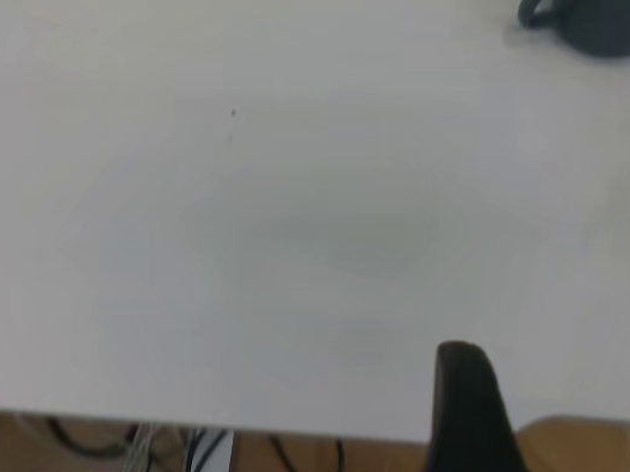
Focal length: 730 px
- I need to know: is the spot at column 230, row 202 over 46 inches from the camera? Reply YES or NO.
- NO
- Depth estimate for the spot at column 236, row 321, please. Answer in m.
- 0.498 metres
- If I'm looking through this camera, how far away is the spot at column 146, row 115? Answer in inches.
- 22.4 inches
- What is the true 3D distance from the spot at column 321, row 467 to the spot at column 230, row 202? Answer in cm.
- 101.7 centimetres
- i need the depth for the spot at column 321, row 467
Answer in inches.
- 56.4 inches
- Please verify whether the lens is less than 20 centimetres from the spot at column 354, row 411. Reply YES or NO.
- NO
